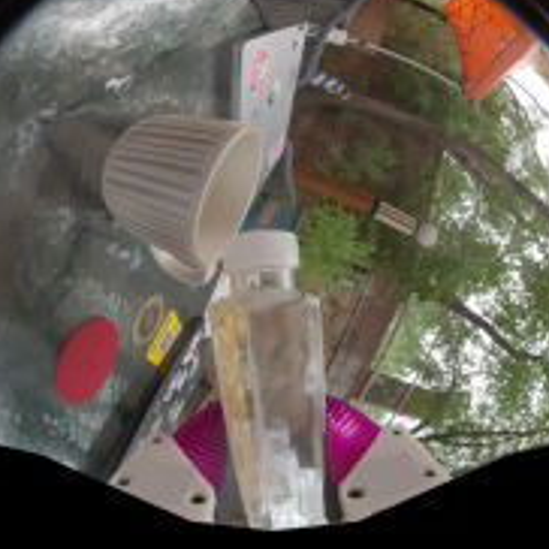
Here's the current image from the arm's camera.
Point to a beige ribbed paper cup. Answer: (179, 185)
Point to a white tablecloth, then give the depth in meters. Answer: I'd need a view that shows the white tablecloth, and this one doesn't.
